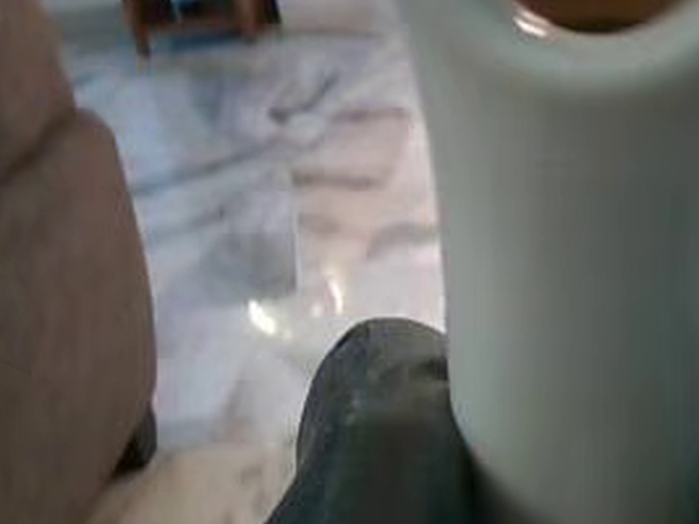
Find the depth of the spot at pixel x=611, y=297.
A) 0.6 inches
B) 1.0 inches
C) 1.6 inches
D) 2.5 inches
D
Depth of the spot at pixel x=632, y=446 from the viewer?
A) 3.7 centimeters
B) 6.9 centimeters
B
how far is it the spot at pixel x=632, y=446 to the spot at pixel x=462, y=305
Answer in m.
0.015 meters
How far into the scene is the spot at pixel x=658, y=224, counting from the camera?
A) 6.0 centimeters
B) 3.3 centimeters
A
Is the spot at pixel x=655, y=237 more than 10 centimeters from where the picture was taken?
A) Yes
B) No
B
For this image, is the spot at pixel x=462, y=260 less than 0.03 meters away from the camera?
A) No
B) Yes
A
